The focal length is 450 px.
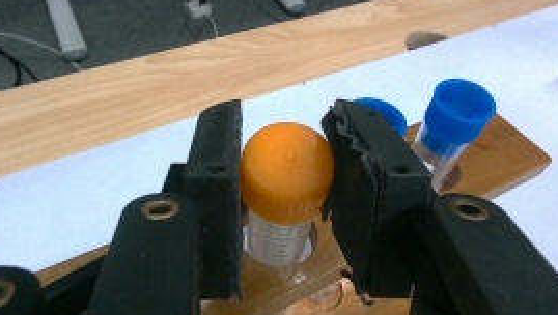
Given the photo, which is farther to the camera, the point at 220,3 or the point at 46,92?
the point at 220,3

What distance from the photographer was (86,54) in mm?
1227

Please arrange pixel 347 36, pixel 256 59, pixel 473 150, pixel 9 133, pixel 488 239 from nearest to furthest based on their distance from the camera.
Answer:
pixel 488 239 → pixel 473 150 → pixel 9 133 → pixel 256 59 → pixel 347 36

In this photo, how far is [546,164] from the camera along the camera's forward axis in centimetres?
16.8

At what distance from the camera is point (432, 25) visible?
1.389ft

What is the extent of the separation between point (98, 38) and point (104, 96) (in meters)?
1.12

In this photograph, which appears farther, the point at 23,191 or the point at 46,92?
the point at 46,92

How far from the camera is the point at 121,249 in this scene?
61 millimetres

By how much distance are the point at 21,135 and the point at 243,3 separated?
1344mm

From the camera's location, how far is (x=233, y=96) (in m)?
0.33

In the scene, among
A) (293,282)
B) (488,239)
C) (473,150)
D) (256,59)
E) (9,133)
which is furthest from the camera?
(256,59)

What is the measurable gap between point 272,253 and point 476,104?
0.07m

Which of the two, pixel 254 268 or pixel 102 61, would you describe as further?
pixel 102 61

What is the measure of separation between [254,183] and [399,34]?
35.9 cm

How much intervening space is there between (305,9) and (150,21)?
52.6 centimetres

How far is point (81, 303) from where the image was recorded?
2.67 inches

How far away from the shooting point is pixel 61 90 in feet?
1.00

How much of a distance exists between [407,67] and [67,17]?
126.0 centimetres

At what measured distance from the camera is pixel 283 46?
0.37 meters

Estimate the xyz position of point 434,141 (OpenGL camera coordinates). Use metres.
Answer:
(0.045, 0.005, -0.134)

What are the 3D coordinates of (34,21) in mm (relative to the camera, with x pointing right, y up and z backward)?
(-766, 424, -1319)

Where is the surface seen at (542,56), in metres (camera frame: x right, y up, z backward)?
(0.212, 0.082, -0.373)

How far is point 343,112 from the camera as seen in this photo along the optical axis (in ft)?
0.32
